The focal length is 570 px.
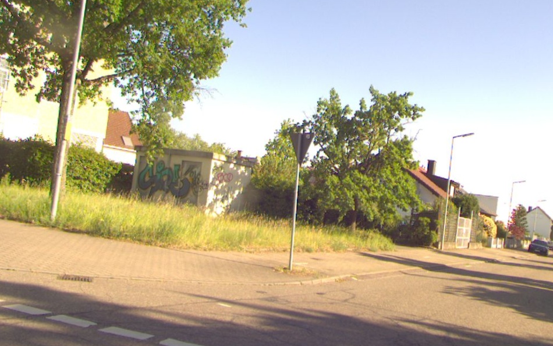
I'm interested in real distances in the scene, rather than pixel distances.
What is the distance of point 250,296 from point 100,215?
867cm

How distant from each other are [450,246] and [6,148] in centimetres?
2545

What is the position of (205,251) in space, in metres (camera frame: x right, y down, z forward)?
(-1.67, 1.83, 13.83)

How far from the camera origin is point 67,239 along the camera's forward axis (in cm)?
1266

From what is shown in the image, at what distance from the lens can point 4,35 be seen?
18.0m

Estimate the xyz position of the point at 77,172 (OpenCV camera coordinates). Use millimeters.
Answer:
(-8670, 9, 25790)

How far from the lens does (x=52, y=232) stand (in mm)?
13481

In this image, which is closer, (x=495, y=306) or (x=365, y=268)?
(x=495, y=306)

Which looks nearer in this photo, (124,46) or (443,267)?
(124,46)

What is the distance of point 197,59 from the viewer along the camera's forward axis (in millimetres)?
20342

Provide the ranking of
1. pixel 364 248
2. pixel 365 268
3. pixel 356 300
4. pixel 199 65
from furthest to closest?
pixel 364 248 > pixel 199 65 > pixel 365 268 > pixel 356 300

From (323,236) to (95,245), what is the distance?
948 cm

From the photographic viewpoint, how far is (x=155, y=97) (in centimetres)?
2345

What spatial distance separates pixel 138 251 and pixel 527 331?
25.7 feet

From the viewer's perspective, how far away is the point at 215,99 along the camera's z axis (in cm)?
2207

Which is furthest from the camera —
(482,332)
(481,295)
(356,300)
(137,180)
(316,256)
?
(137,180)

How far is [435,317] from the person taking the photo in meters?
9.22

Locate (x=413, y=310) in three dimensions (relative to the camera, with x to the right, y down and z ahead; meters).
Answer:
(2.37, 2.28, 9.70)

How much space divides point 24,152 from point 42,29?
673 cm

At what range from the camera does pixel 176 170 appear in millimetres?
26772

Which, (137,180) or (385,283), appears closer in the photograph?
(385,283)

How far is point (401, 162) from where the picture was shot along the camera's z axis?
81.1 feet

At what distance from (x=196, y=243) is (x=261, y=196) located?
42.2 feet
